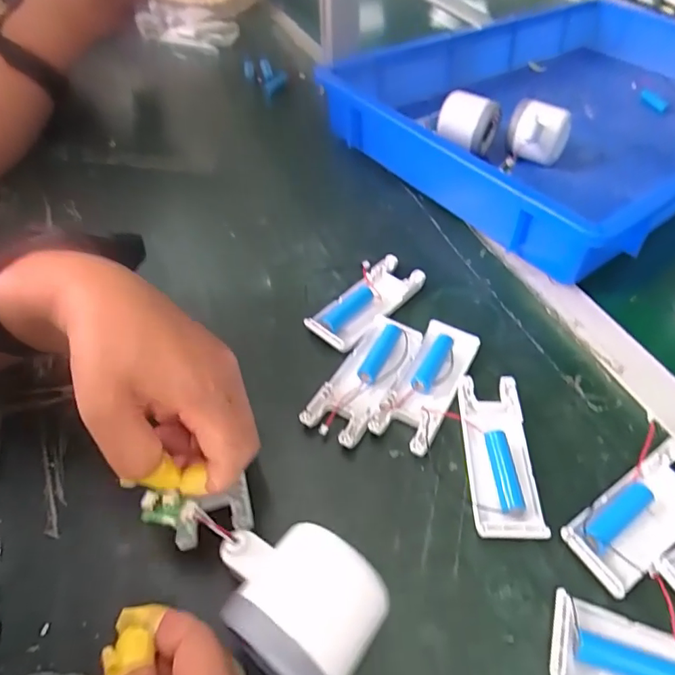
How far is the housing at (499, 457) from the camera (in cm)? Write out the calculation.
Opposite edges: (467, 375), (505, 539)
Actual size: about 10.6 cm
Size in pixels = sqrt((505 - 467)^2 + (539 - 375)^2) = 168 px
Focal length: about 500 px
Distance = focal length * actual size / size in pixels = 500 * 10.6 / 168 = 31.5 cm
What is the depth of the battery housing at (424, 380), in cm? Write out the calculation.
Opposite edges: (470, 333), (410, 451)
Actual size: about 9.2 cm
Size in pixels = sqrt((470 - 410)^2 + (451 - 333)^2) = 132 px
Distance = focal length * actual size / size in pixels = 500 * 9.2 / 132 = 34.8 cm
